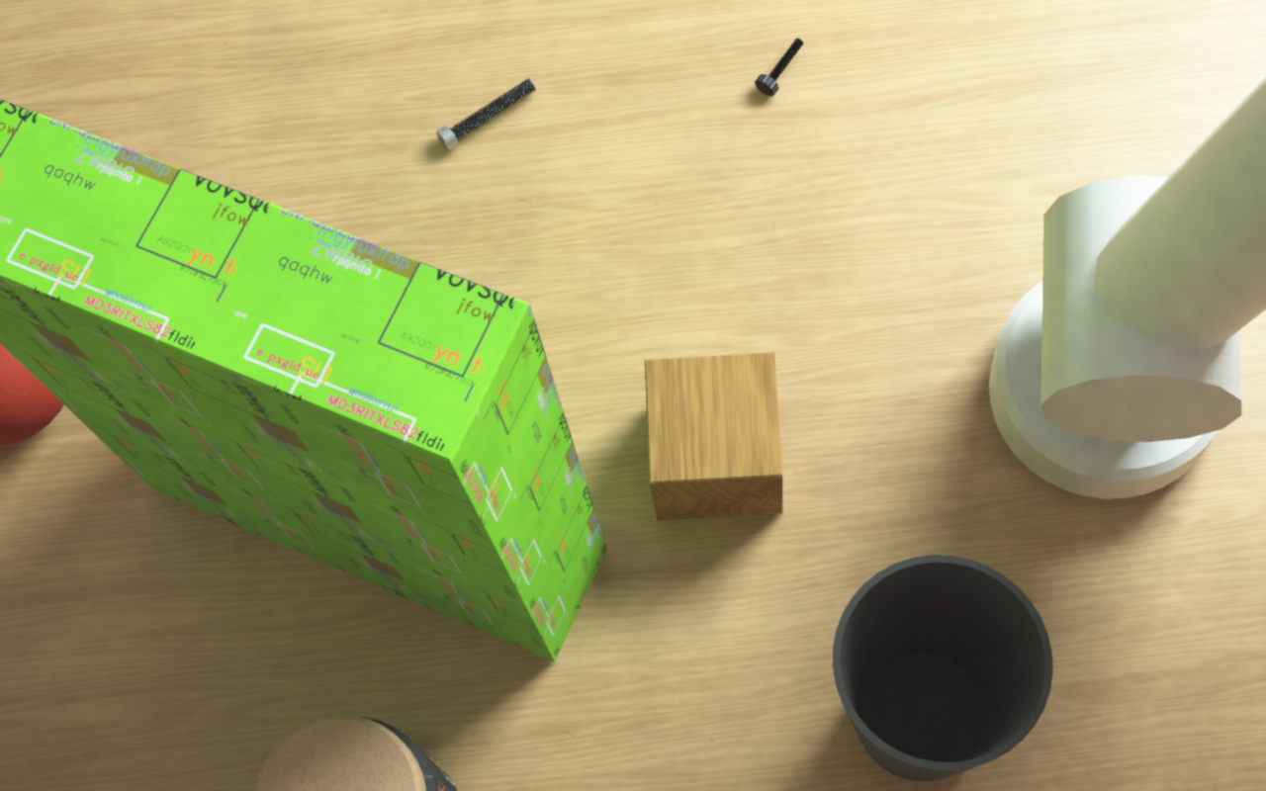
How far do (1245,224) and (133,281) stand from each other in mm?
373

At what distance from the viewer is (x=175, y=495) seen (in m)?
0.872

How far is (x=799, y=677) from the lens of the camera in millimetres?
834

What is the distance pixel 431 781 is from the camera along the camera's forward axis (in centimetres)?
74.8

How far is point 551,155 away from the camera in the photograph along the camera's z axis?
3.058ft

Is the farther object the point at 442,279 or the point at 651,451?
the point at 651,451

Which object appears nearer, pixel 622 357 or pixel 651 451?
pixel 651 451

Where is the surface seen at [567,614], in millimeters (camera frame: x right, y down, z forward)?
(-29, 97, 829)

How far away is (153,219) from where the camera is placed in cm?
61.0

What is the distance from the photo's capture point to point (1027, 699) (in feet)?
2.419

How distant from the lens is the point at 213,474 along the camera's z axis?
2.541 feet

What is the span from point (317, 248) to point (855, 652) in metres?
0.295

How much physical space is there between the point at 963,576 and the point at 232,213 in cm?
32.1

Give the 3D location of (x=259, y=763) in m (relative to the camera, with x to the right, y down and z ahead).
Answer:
(-0.166, 0.164, 0.838)

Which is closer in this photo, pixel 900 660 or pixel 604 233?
pixel 900 660

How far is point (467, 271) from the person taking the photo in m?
0.914

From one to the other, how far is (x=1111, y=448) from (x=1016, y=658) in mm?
119
